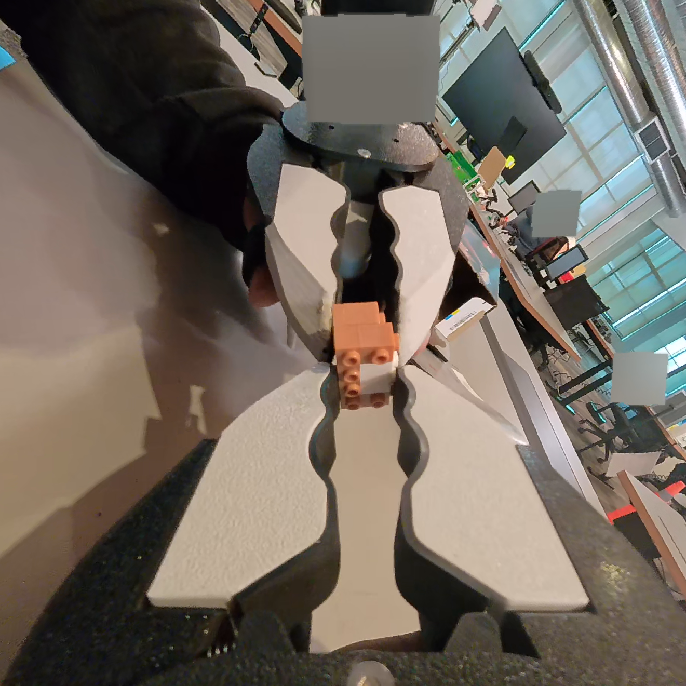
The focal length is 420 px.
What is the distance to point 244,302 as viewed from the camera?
29.0 cm

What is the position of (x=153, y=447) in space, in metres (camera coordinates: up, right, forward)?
(-0.046, -0.080, 0.179)

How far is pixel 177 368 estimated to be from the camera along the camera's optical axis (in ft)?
0.706

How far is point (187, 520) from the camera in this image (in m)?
0.073

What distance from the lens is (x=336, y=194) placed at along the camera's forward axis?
0.177m

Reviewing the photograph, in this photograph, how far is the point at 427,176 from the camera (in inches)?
7.86

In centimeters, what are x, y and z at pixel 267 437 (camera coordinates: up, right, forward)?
(-2.2, -1.7, 9.4)

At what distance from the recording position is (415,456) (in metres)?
0.093

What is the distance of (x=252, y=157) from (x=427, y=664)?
18.5 cm

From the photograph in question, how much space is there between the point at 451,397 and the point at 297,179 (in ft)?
0.379

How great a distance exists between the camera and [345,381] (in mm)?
120

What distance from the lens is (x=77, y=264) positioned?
0.710ft

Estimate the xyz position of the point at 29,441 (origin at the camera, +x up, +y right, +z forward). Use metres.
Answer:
(-0.036, -0.109, 0.151)

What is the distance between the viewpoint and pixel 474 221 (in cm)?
340.8
